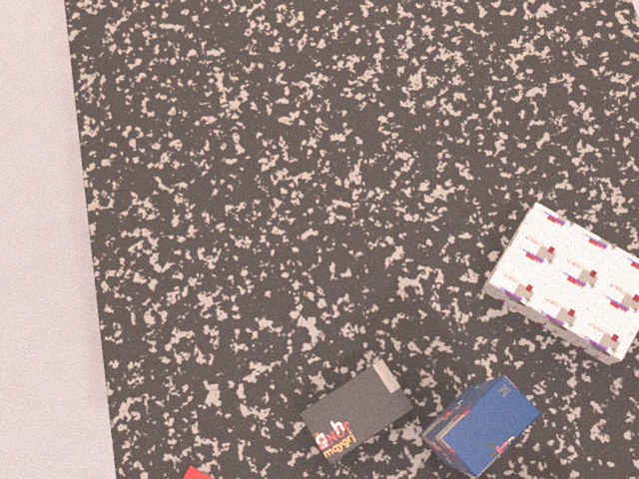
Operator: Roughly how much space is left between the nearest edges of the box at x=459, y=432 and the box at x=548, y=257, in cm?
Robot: 11
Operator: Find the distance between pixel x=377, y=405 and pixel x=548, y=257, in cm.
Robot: 26
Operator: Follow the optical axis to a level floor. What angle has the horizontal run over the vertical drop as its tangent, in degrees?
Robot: 16
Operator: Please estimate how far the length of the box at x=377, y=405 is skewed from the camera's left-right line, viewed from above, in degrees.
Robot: 33
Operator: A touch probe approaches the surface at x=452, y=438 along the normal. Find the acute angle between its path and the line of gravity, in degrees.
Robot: 0
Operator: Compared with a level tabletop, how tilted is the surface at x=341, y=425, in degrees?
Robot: 0
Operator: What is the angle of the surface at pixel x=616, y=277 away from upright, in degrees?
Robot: 90
